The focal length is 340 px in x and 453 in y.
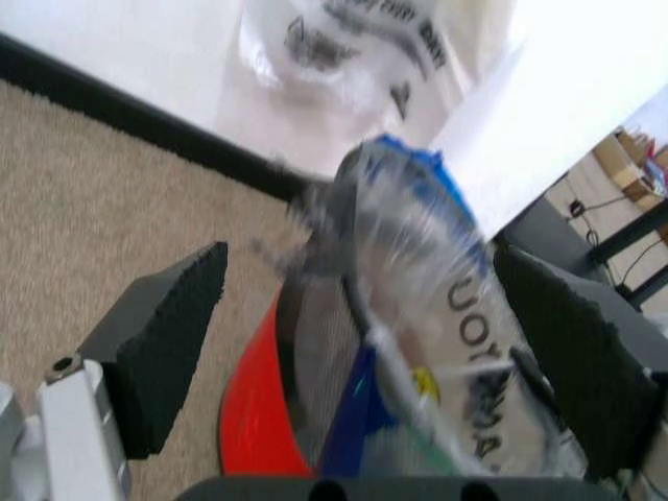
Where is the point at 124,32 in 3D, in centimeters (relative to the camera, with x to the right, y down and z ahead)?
(-24.5, -19.6, 39.6)

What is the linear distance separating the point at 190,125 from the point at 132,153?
0.274 ft

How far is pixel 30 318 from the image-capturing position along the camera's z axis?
33.0cm

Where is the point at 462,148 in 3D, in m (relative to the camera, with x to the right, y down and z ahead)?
(0.230, -0.138, 0.592)

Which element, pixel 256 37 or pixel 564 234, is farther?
pixel 564 234

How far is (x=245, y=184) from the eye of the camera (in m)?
0.562

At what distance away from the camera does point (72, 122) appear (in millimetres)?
436

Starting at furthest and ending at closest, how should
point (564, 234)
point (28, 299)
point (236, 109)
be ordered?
point (564, 234)
point (236, 109)
point (28, 299)

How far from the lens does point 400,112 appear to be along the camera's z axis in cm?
47.8

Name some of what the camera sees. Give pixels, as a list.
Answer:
- bag [418,252]

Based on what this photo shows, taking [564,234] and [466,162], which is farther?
[564,234]

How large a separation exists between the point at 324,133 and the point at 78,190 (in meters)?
0.331

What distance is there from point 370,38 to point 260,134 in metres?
0.196

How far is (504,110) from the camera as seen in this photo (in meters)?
0.551

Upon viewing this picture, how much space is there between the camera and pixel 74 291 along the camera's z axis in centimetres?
36.1

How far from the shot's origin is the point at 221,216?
1.671 feet

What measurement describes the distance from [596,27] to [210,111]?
558mm

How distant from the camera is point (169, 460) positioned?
0.351 m
